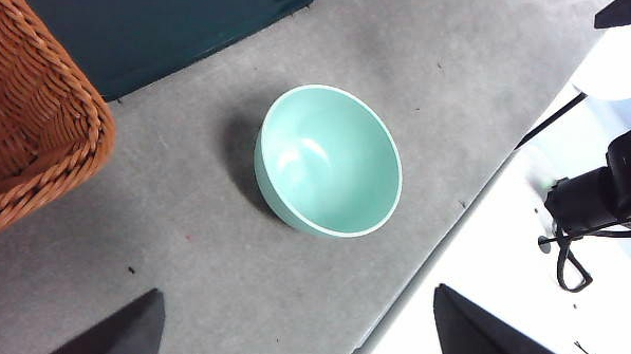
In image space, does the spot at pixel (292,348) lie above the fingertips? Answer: No.
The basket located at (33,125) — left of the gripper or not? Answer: Yes
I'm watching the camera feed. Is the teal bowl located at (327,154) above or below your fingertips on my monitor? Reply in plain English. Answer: The teal bowl located at (327,154) appears above the fingertips in the picture.
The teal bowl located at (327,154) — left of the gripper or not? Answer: No
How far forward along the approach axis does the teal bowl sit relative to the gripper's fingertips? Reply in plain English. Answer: Looks like 28.9 cm.
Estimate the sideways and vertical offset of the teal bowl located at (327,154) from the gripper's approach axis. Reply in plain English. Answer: You'd move 2.2 cm to the right and 4.9 cm down.
